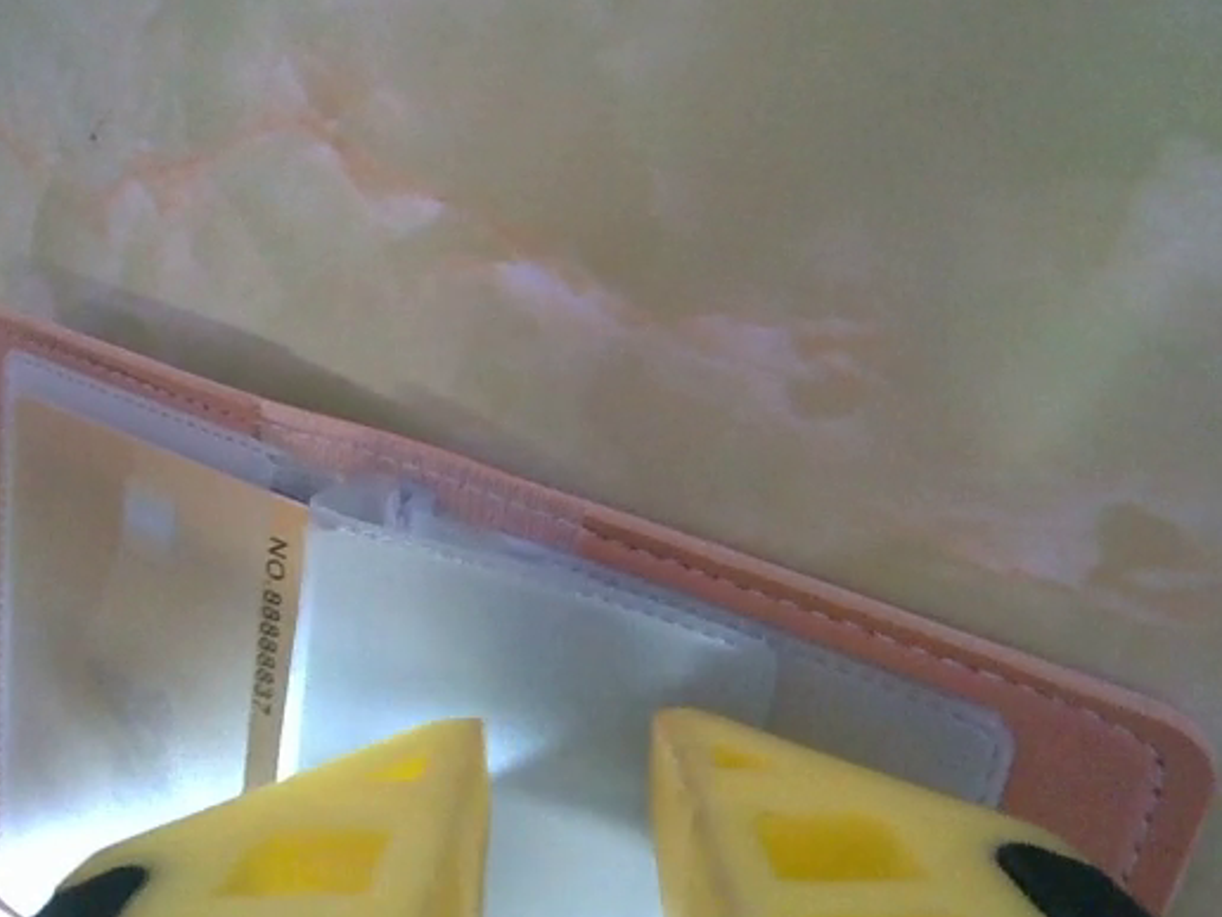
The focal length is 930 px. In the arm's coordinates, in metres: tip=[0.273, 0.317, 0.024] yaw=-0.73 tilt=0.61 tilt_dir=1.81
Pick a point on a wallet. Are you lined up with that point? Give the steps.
Wallet: pixel (462, 588)
Going straight down, the gripper lands at: (589, 738)
Error right in the picture ≈ -0.014 m
Error up in the picture ≈ 0.016 m
Picture right, in the arm's axes = (cos(yaw), sin(yaw)) = (cos(-0.73), sin(-0.73)) = (0.745, -0.667)
Picture up, in the arm's axes = (-sin(yaw), cos(yaw)) = (0.667, 0.745)
Move = error right * picture right + error up * picture up = -0.014 * (0.745, -0.667) + 0.016 * (0.667, 0.745) = (0.000, 0.021) m
Goal = tip + move = (0.273, 0.317) + (0.000, 0.021) = (0.273, 0.338) m
Distance to move = sqrt(0.000^2 + 0.021^2) = 0.021 m
Lined up (within 0.02 m)? 0.021 >= 0.02, so no
